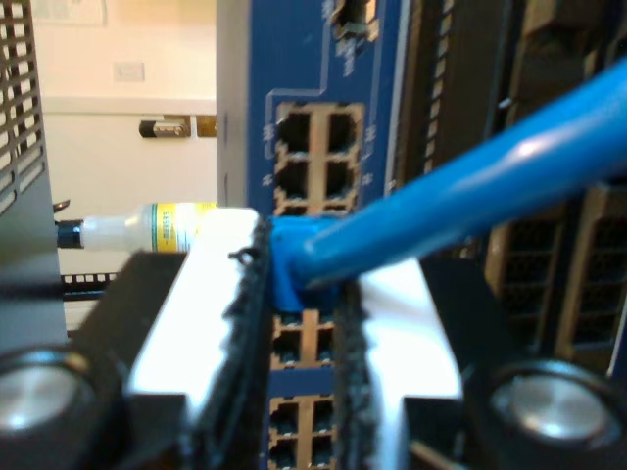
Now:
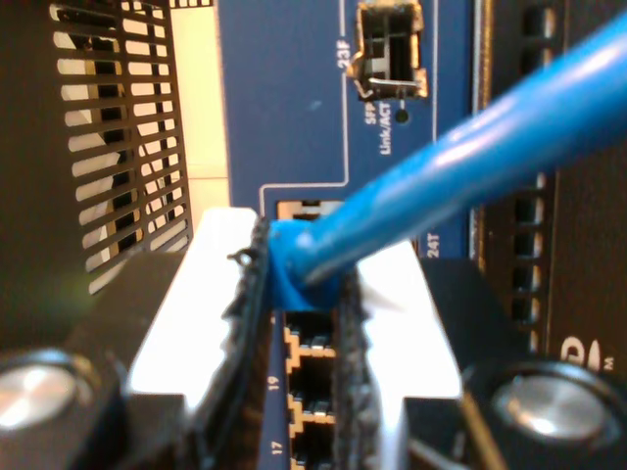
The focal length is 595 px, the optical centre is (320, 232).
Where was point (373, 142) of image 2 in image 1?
[339, 68]
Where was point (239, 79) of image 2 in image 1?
[259, 18]
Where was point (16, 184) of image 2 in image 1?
out of view
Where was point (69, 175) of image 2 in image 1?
out of view
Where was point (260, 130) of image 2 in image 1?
[270, 53]
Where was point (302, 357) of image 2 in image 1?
[286, 206]
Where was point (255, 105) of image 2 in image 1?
[268, 36]
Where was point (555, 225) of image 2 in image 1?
[444, 118]
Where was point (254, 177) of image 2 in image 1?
[264, 85]
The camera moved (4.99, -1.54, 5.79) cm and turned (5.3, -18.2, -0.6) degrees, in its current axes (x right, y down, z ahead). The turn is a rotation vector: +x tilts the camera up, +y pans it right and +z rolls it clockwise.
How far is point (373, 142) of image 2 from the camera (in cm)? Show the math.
Match in image 1: (339, 68)
Lens distortion: small
Without the rotation = (339, 68) rotated by (-5.3, 18.2, 0.6) degrees = (536, 119)
Parallax in x = 536 - 373 = 163 px
Pixels from centre = 536 - 320 = 216 px
Depth = (focal length * move right - pixels from centre * move ahead) / parallax = (595 * 4.99 - 216 * 5.79) / 163 = (2969.05 - 1250.64) / 163 = 1718.41 / 163 = 10.5 cm
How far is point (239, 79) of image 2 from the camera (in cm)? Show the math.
Match in image 1: (259, 18)
Lens distortion: small
Without the rotation = (259, 18) rotated by (-5.3, 18.2, 0.6) degrees = (451, 76)
Parallax in x = 451 - 239 = 212 px
Pixels from centre = 451 - 320 = 131 px
Depth = (focal length * move right - pixels from centre * move ahead) / parallax = (595 * 4.99 - 131 * 5.79) / 212 = (2969.05 - 758.49) / 212 = 2210.56 / 212 = 10.4 cm
